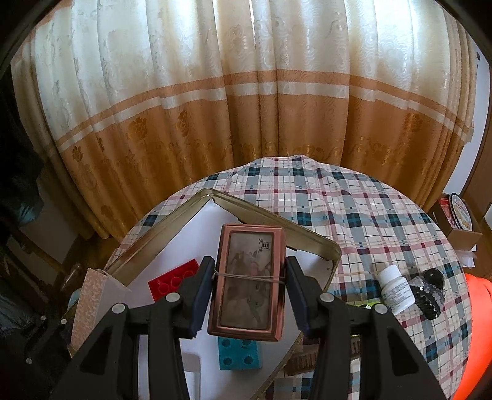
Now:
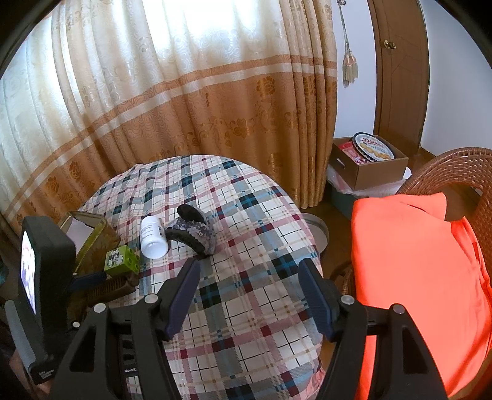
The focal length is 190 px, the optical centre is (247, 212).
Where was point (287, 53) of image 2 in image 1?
[445, 105]
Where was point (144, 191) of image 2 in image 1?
[343, 208]
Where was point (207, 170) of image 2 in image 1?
[410, 215]
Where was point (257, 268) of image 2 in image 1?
[455, 331]
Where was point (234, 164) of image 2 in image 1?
[429, 219]
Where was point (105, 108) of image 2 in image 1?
[262, 64]
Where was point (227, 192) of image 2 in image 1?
[435, 254]
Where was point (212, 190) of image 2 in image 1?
[423, 245]
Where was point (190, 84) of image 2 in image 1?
[369, 91]
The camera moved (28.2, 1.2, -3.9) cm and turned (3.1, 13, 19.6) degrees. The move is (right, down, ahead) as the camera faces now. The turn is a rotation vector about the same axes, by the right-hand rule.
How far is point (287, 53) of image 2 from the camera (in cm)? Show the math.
In image 1: (445, 105)
Lens distortion: too large to triangulate
Depth by eye: about 44.3 cm
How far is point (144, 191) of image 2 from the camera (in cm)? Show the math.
In image 1: (343, 208)
Lens distortion: too large to triangulate
Depth by eye: about 33.5 cm
